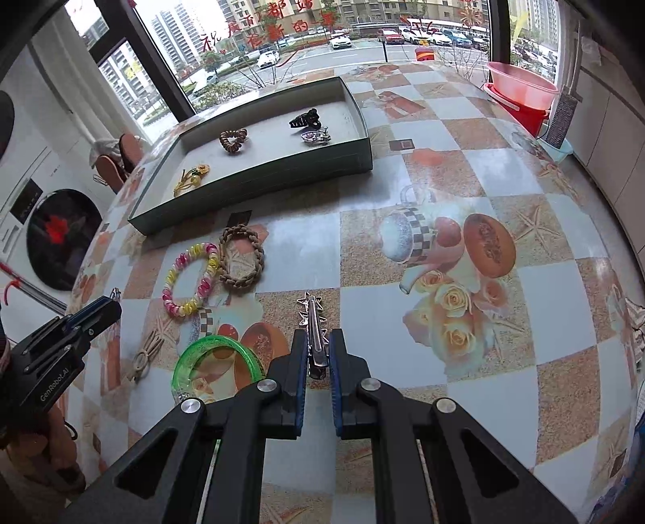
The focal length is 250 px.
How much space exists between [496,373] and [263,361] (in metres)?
0.14

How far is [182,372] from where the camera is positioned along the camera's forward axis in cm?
15.2

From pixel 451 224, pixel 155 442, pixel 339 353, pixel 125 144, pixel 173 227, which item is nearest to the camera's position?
pixel 155 442

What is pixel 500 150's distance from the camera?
0.566ft

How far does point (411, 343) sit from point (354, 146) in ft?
0.51

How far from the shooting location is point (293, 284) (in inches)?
6.84

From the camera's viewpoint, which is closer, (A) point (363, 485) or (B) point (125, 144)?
(A) point (363, 485)

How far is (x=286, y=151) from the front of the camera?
0.25m

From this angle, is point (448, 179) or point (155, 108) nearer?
point (448, 179)

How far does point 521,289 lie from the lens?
4.71 inches

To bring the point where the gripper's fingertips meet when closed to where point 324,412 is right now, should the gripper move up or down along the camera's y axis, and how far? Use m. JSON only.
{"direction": "down", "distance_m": 0.043}

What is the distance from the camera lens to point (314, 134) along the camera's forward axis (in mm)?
244

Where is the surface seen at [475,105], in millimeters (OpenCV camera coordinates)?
(206, -220, 214)

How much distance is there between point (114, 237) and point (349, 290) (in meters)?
0.39

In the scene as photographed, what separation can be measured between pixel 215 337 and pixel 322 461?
107mm

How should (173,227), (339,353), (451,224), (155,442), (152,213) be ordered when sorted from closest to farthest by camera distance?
(155,442), (339,353), (451,224), (152,213), (173,227)

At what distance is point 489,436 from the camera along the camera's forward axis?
0.145 feet

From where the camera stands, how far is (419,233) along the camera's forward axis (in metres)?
0.16

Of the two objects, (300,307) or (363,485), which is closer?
(363,485)

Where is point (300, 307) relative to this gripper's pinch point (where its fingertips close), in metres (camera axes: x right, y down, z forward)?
(-0.011, -0.015, 0.035)

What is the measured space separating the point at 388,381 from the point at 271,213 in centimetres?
16.5

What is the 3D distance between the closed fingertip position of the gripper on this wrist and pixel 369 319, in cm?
3.7

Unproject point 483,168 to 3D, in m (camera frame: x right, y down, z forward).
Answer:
(0.151, -0.096, 0.170)

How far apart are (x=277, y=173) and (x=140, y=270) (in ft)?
0.63

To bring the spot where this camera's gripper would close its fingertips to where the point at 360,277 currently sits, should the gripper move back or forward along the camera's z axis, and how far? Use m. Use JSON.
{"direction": "forward", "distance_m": 0.033}

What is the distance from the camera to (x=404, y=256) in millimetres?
159

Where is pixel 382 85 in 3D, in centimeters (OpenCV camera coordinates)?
(10.6, -30.2, 29.9)
